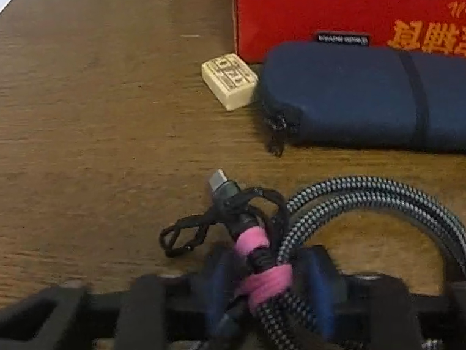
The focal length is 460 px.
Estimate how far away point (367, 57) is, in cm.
21.7
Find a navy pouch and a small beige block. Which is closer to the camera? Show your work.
Navy pouch: at (325, 93), depth ~ 19.6 cm
Small beige block: at (227, 74), depth ~ 23.6 cm
Comparison: 19.6 < 23.6
Closer: navy pouch
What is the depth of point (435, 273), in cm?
16.9
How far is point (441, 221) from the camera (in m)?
0.176
